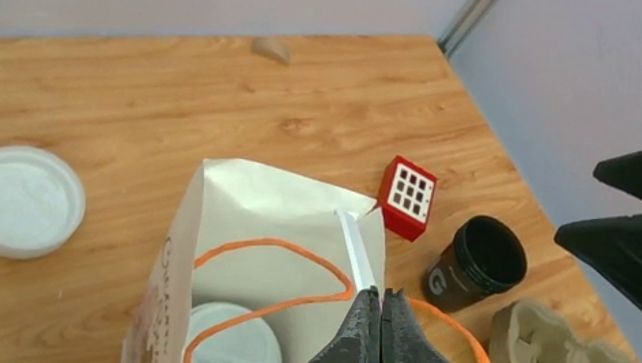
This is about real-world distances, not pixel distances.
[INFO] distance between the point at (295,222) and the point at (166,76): 41 cm
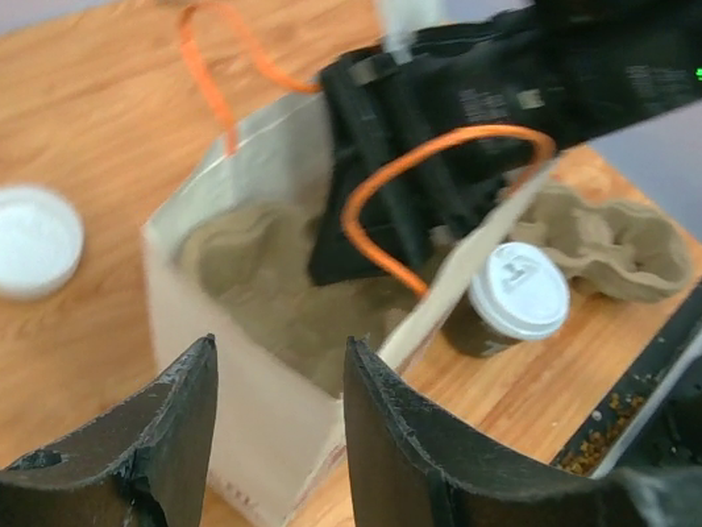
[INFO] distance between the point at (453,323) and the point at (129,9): 53 cm
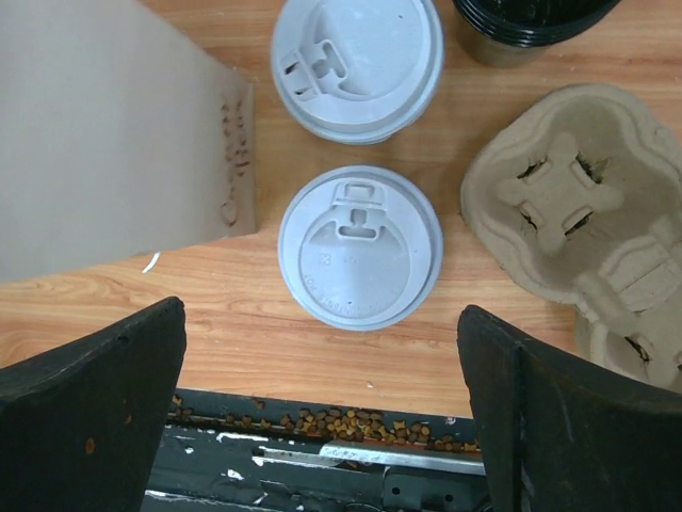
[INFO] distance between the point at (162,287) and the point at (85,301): 8 cm
